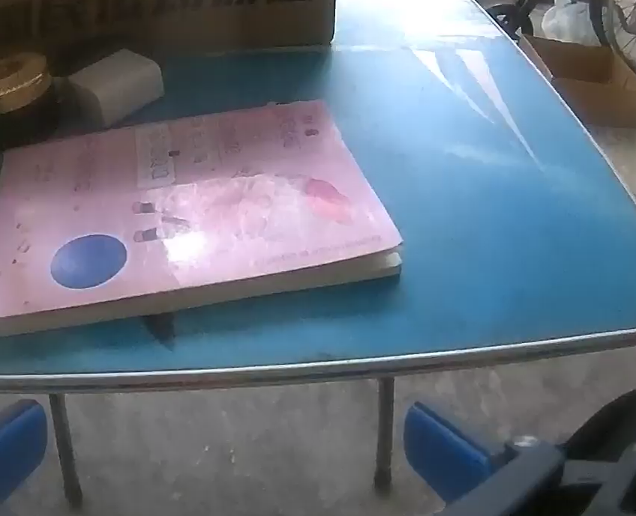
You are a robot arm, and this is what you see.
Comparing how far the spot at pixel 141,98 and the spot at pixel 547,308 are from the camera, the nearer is the spot at pixel 547,308.
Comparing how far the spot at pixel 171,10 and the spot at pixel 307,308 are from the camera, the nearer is the spot at pixel 307,308.
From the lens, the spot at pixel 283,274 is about 25 centimeters away.
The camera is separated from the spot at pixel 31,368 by 22 centimeters.
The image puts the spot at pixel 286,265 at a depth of 25 centimeters.
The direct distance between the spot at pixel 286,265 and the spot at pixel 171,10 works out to 23 centimeters.
